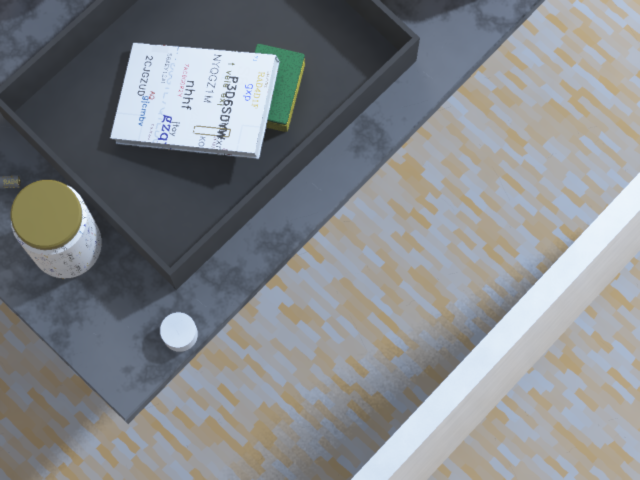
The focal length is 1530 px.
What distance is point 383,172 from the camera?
252.4 centimetres

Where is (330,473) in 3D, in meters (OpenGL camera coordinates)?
(0.016, -0.367, -2.403)

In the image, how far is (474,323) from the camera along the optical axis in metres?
2.46

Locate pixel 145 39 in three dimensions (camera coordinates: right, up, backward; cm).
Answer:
(-21.1, 24.2, -185.1)

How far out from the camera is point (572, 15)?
2.59 meters

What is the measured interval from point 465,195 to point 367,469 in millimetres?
1397

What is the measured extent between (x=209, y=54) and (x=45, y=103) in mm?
208

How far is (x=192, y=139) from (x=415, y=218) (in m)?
0.80

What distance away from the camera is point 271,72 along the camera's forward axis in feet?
5.83

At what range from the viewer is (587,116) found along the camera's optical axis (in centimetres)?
254.7

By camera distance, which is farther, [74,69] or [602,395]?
[602,395]

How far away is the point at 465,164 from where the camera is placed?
252.7 cm

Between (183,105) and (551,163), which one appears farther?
(551,163)

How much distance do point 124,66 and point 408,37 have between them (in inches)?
13.57

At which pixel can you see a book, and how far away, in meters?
(195,100), 1.788 meters

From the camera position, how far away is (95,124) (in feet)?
5.99

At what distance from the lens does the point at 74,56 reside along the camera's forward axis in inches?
72.53
